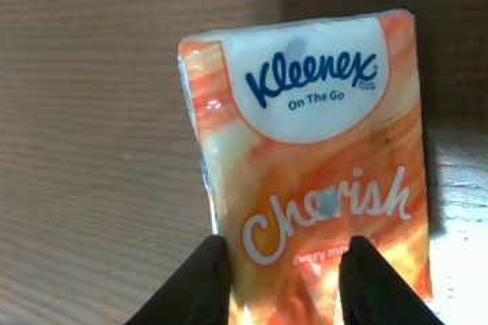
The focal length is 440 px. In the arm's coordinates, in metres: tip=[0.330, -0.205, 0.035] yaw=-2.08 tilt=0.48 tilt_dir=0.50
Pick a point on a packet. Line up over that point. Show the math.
Packet: pixel (302, 87)
Going straight down, the gripper lands at: (276, 260)
Offset right in the image ≈ 0.003 m
Offset up in the image ≈ 0.037 m
Image right, in the arm's axes = (cos(yaw), sin(yaw)) = (cos(-2.08), sin(-2.08)) = (-0.487, -0.873)
Image up, in the arm's axes = (-sin(yaw), cos(yaw)) = (0.873, -0.487)
Move = offset right × image right + offset up × image up = 0.003 × (-0.487, -0.873) + 0.037 × (0.873, -0.487) = (0.031, -0.021) m
New position = tip + move = (0.330, -0.205) + (0.031, -0.021) = (0.361, -0.226) m
Distance to move = √(0.031² + (-0.021)²) = 0.037 m
Lined up before moving (within 0.02 m)? 0.037 ≥ 0.02, so no
